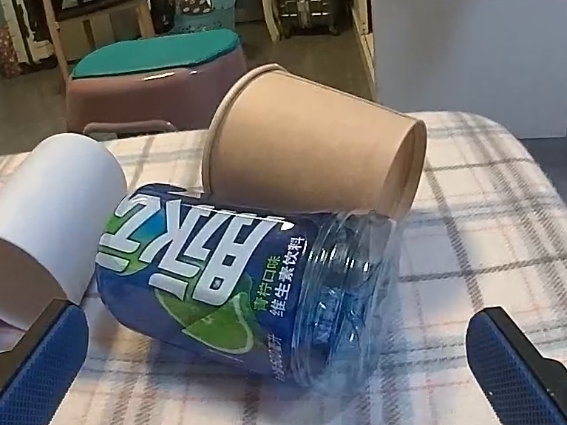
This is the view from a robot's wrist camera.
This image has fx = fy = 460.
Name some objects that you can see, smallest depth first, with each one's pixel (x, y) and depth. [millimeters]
1. blue plastic bottle: [301, 300]; 135 mm
2. brown paper cup: [280, 140]; 202 mm
3. teal topped stool: [165, 83]; 662 mm

